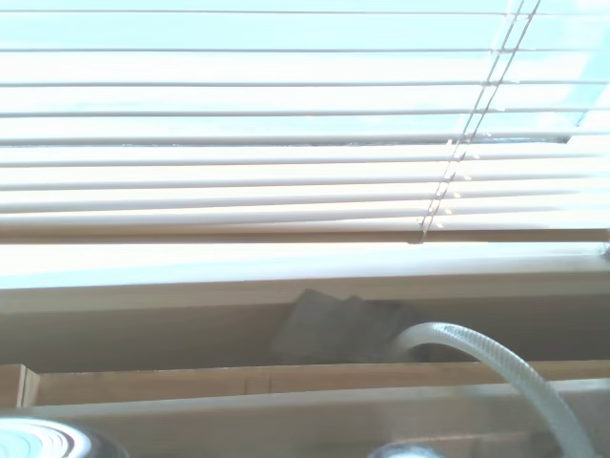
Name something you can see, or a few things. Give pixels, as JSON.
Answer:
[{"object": "pale curved tube", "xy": [477, 348]}]

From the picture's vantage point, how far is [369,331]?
45.1cm

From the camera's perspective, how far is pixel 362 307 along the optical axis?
0.453 m

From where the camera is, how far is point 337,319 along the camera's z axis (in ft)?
1.481

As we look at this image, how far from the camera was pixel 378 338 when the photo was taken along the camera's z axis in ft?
1.474

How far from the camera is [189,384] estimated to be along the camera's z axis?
1.008 feet
